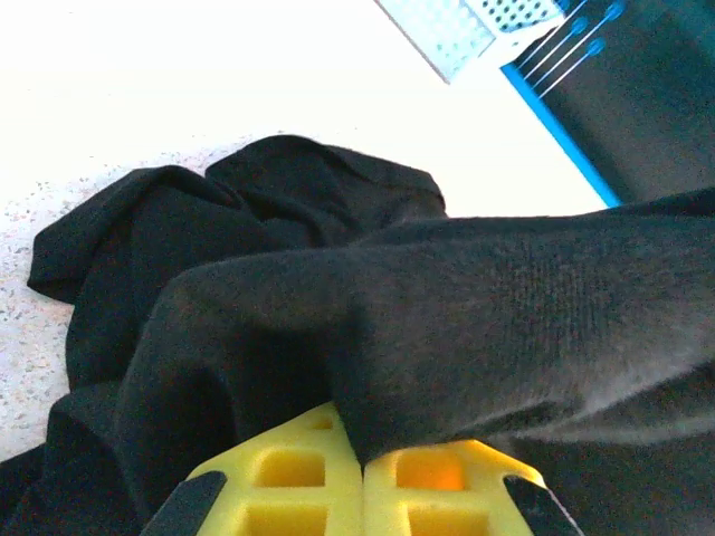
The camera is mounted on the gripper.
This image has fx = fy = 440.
[request] When you look at this picture and think about how far things are from the camera, which would you say is nearer, the spot at (397, 180) or the inside-out t-shirt at (447, 324)?
[reply] the inside-out t-shirt at (447, 324)
[request] When you look at this picture and think about how far things are from the camera, which would you say is nearer, the spot at (473, 127) or the spot at (449, 251)?
[reply] the spot at (449, 251)
[request] When you look at this picture and think about how far things are from the camera, which would you say is nearer, the spot at (284, 55) or the spot at (441, 254)?
[reply] the spot at (441, 254)
[request] Distance of the spot at (212, 485) from the lens?
[reply] 6.0 centimeters
[request] Let me know the depth of the spot at (703, 343).
[reply] 6.6 centimeters
[request] Could you tell me how far apart the spot at (397, 180) and the inside-out t-shirt at (447, 324) really are?
[reply] 34.4 centimeters
